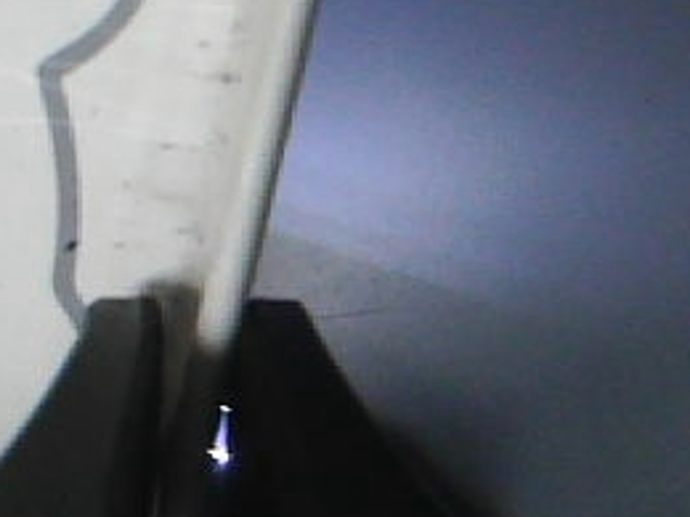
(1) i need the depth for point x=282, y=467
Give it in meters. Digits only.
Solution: 0.089
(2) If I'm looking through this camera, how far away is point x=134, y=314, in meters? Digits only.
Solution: 0.112
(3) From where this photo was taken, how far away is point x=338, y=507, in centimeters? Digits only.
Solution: 8.5
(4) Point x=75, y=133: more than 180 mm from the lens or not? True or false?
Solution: False
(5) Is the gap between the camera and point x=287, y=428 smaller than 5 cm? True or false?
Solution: False
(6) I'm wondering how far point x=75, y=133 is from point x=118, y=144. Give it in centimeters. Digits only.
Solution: 0.4
